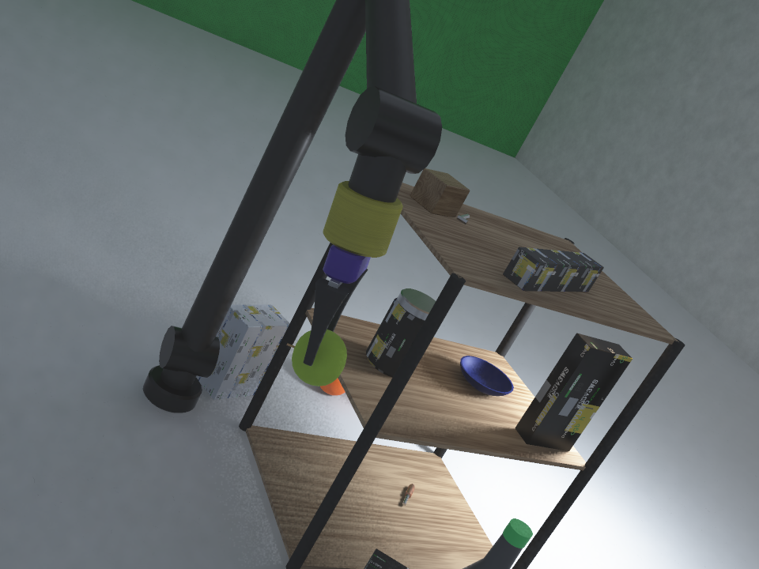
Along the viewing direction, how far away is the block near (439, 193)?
1.21 m.
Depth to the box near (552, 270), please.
1.12 m.
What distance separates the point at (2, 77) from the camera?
2.33 m.
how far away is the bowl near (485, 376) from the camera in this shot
1.43 m.
